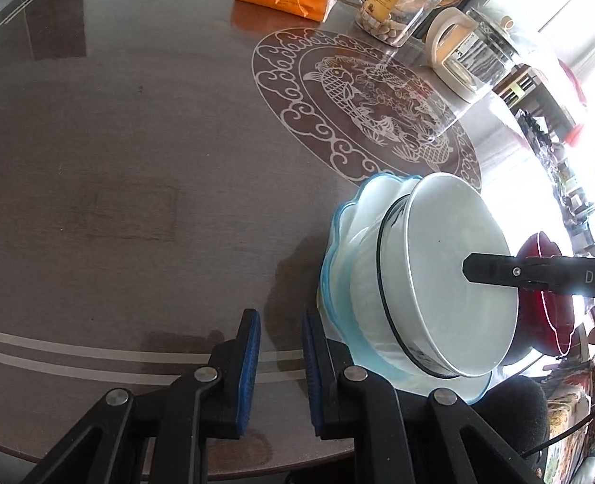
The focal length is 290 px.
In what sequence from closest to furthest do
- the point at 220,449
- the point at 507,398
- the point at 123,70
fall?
the point at 220,449
the point at 123,70
the point at 507,398

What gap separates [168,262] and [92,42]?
0.27 metres

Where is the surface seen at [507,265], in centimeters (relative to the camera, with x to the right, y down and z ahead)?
(12.4, 1.4, 14.0)

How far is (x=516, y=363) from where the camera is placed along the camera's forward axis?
0.27 meters

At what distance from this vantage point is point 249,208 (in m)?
0.20

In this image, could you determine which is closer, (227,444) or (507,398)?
(227,444)

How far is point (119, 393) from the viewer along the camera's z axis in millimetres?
61

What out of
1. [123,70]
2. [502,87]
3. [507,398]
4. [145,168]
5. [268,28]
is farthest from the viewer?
[502,87]

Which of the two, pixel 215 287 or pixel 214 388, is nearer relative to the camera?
pixel 214 388

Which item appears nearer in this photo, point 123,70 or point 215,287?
point 215,287

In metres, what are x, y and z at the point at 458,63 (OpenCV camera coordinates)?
(0.327, -0.354, 0.439)

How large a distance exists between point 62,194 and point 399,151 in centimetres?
31.9

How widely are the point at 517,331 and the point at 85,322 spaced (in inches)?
17.38

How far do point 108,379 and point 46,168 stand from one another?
6.06 inches

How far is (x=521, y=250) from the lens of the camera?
30.9cm

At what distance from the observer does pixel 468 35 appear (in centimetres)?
37.9

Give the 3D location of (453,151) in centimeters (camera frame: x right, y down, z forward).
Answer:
(22.4, -12.9, 36.3)

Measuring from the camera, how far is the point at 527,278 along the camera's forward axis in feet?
0.42

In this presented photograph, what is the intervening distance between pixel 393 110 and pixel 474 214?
0.22 meters

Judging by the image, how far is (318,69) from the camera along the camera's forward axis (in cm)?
30.6

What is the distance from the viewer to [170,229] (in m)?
0.17

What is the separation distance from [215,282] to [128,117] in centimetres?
15.0

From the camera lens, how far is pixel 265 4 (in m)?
0.33
